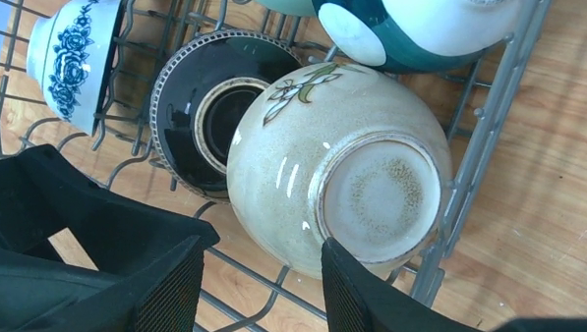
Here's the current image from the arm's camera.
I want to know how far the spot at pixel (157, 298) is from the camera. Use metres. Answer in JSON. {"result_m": 0.091}
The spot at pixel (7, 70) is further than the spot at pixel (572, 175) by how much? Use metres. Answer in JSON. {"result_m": 0.300}
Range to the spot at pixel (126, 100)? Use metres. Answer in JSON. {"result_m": 0.406}
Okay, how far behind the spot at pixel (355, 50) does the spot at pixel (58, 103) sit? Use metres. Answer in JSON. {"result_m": 0.104}
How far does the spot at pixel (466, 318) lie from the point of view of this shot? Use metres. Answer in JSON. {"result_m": 0.242}
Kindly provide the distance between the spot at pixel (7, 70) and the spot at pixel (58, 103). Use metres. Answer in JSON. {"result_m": 0.286}
